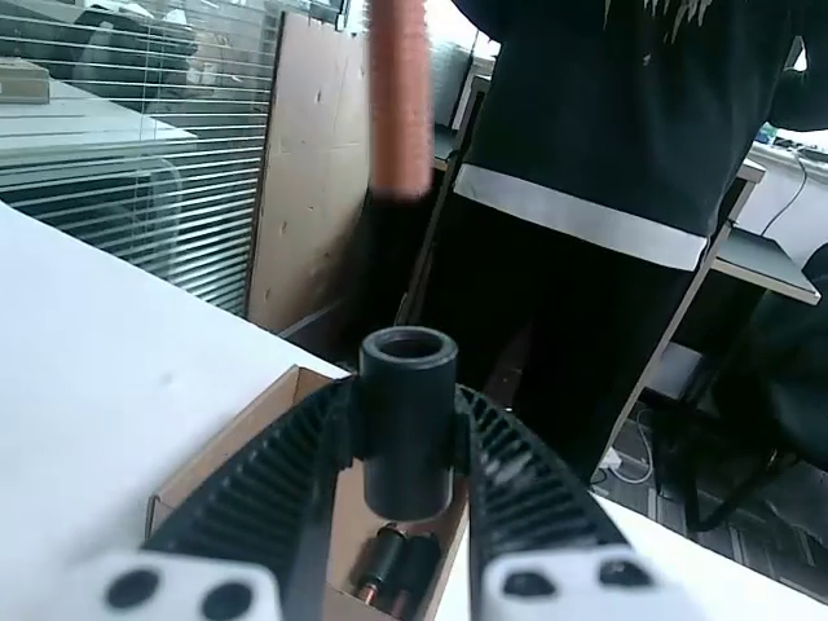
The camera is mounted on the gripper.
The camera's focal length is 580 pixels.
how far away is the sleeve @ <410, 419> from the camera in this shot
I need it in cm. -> 12.6 centimetres.
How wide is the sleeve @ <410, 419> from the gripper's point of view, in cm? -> 2.2 centimetres.
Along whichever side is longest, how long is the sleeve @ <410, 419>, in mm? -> 46 millimetres.
